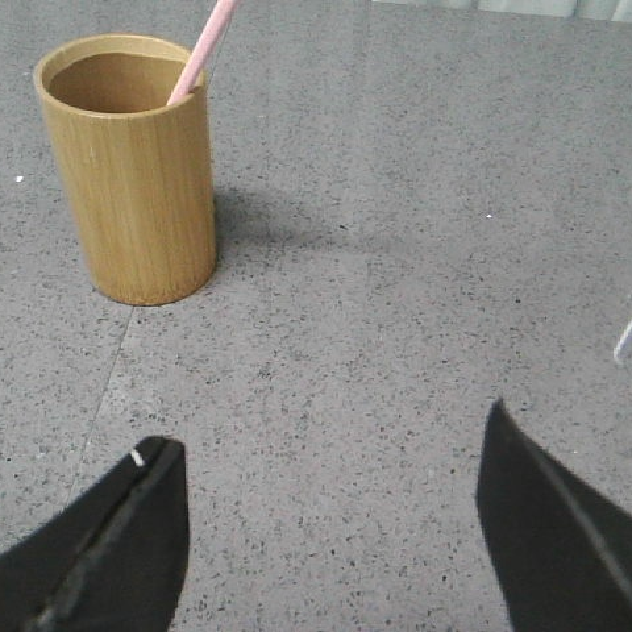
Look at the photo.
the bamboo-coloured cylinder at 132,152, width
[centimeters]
Around 7.7 centimeters, I'd say.
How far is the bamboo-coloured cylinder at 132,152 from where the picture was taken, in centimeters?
It's about 31.0 centimeters away.
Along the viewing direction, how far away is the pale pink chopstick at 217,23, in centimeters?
Approximately 28.4 centimeters.
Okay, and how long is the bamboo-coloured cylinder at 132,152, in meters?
It's about 0.149 meters long.
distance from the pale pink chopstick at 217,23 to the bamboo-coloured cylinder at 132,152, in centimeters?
The distance is about 7.2 centimeters.
